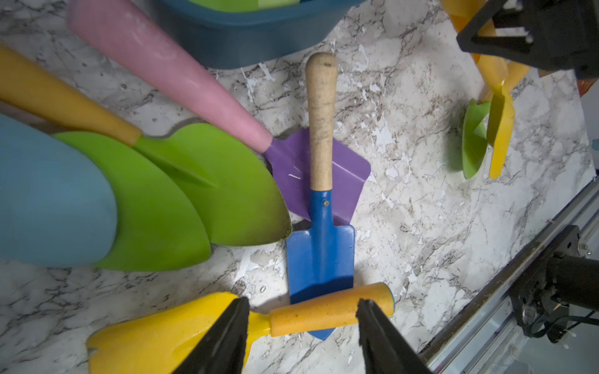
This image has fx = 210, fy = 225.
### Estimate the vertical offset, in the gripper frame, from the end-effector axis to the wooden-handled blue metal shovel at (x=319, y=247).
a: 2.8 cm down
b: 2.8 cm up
a

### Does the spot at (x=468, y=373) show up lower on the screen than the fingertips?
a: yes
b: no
a

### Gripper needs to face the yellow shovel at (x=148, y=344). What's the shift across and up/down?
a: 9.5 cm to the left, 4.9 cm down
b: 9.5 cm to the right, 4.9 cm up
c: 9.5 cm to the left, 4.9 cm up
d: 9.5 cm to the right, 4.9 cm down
a

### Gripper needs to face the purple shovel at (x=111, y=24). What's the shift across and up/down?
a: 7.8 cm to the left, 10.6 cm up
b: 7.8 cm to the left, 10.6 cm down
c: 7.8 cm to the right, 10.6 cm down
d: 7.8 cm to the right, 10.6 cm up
a

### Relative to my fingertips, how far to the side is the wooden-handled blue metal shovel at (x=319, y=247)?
1.4 cm to the right

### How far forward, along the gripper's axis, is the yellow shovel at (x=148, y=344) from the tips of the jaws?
1.3 cm

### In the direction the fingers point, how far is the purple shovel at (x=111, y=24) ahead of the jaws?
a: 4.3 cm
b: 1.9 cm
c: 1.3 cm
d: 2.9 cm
a

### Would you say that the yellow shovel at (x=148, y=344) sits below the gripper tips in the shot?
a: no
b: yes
b

